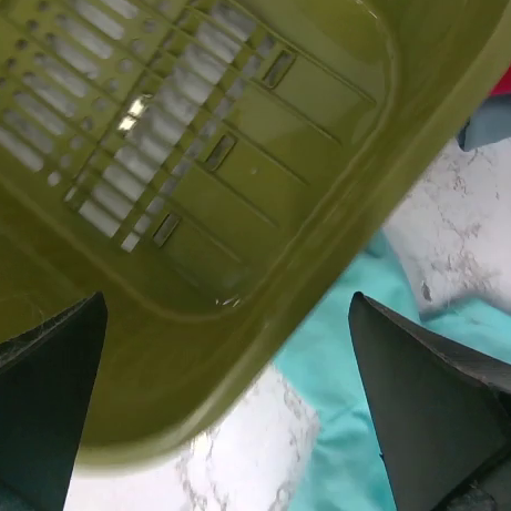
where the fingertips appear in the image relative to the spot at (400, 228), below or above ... Below
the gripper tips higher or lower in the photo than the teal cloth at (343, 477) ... Higher
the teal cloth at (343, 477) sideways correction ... Right: 7.6 cm
